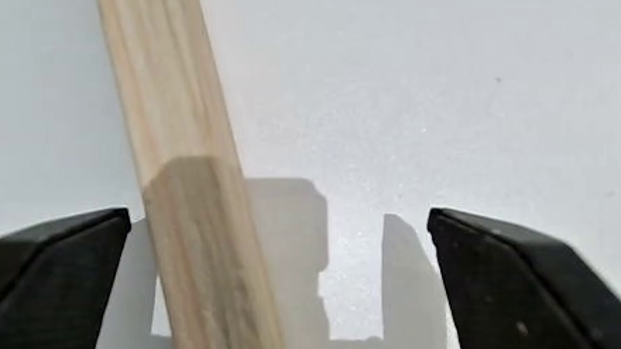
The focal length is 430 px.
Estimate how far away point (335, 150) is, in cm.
12.5
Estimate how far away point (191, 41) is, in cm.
10.2
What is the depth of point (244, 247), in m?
0.092
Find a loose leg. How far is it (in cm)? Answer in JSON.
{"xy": [168, 109], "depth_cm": 9.8}
